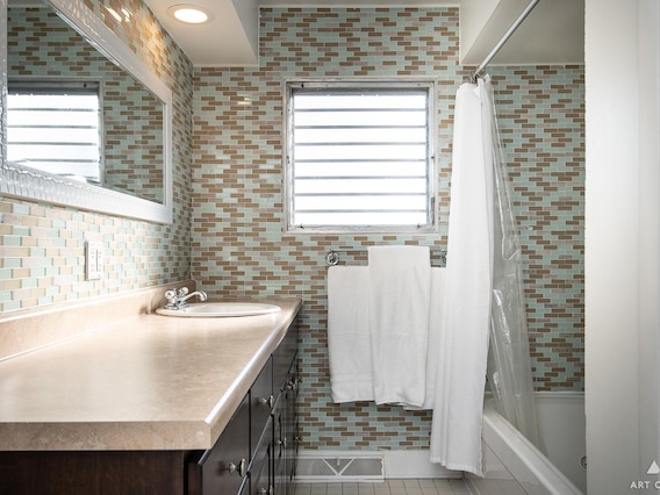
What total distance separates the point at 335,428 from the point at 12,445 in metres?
2.14

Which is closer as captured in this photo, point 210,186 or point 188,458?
point 188,458

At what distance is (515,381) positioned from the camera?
2.22 m

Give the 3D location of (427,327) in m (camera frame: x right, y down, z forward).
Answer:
(0.50, 0.41, 2.53)

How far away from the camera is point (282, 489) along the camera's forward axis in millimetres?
1864

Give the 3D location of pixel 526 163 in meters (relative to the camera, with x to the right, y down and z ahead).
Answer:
(0.87, -0.37, 2.17)

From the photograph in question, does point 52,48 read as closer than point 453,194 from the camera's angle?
Yes

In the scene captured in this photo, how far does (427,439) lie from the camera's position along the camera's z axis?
2.68 metres

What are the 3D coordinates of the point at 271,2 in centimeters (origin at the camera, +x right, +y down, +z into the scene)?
(-32, -132, 267)

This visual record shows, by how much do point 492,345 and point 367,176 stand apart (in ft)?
3.70

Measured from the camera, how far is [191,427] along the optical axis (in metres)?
0.73

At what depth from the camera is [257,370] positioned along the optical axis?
116 centimetres

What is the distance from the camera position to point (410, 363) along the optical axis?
2525mm

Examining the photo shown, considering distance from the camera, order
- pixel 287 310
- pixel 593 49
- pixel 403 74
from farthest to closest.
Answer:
pixel 403 74 > pixel 287 310 > pixel 593 49

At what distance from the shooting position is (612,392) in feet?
4.07

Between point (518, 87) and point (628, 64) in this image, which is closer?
point (628, 64)

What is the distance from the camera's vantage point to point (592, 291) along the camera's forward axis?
1354mm

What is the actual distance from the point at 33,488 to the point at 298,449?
2.01 metres

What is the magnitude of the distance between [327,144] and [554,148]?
4.07 feet

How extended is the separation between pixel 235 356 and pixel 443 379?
1.51 metres

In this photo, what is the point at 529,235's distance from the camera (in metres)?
2.14

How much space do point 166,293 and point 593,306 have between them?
161 centimetres

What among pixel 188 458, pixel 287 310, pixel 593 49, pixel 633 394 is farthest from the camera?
pixel 287 310
